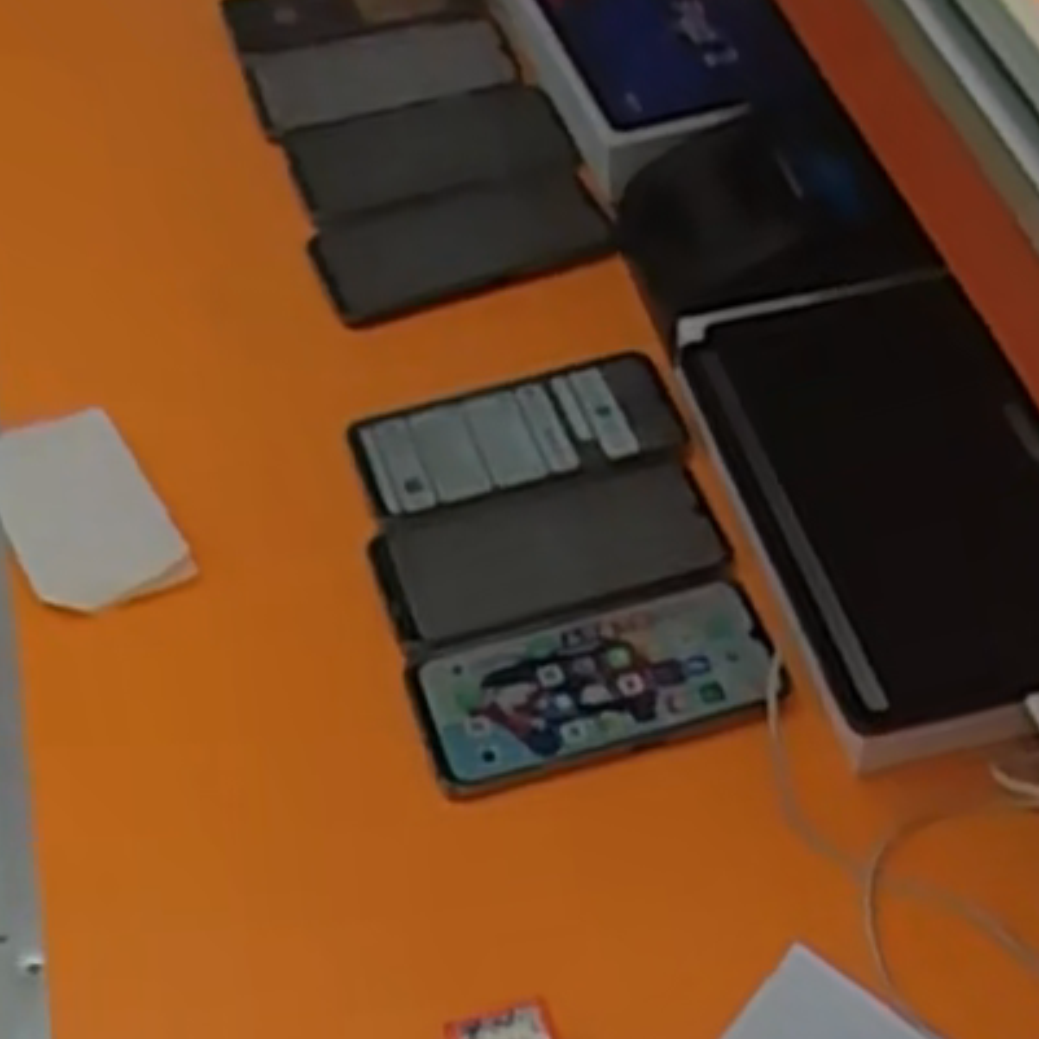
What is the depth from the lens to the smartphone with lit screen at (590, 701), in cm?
80.0
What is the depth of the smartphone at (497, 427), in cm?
90.0
